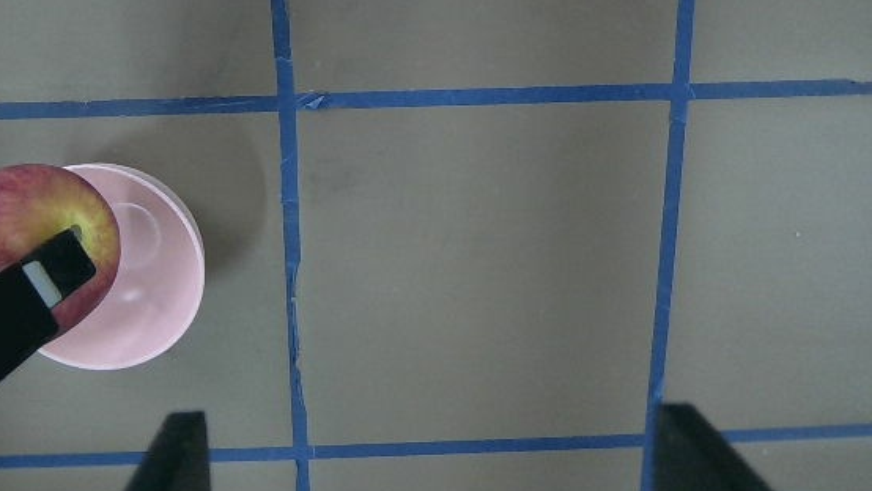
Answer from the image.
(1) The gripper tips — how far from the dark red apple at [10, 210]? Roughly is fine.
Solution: 21 centimetres.
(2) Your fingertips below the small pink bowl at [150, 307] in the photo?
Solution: Yes.
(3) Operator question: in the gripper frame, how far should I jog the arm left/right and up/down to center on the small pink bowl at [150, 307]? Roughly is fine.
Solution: Left by 15 centimetres and down by 6 centimetres.
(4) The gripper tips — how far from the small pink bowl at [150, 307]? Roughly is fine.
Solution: 33 centimetres.
